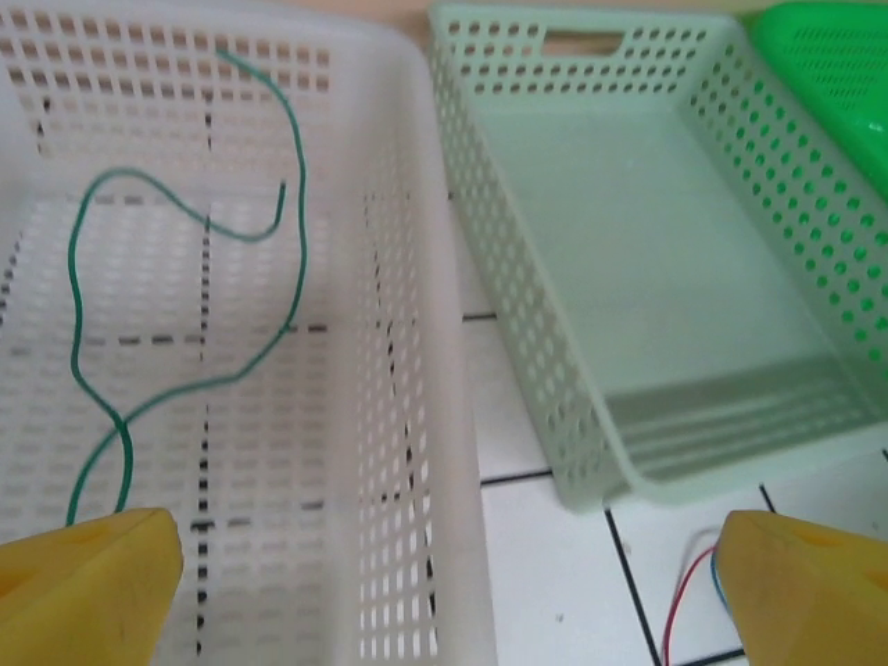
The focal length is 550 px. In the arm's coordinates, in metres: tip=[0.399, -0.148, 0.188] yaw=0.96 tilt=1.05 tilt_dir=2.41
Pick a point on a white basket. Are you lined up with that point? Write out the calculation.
White basket: pixel (418, 168)
Where the gripper would land if lowered straight down: (370, 621)
Error right in the image ~ 0.001 m
Error up in the image ~ 0.174 m
Image right, in the arm's axes = (cos(yaw), sin(yaw)) = (cos(0.96), sin(0.96)) = (0.574, 0.819)
Image up, in the arm's axes = (-sin(yaw), cos(yaw)) = (-0.819, 0.574)
Move = error right * image right + error up * image up = 0.001 * (0.574, 0.819) + 0.174 * (-0.819, 0.574) = (-0.142, 0.101) m
Goal = tip + move = (0.399, -0.148) + (-0.142, 0.101) = (0.257, -0.047) m
Distance to move = sqrt((-0.142)**2 + 0.101**2) = 0.174 m
Lined up (within 0.02 m)? 0.174 >= 0.02, so no
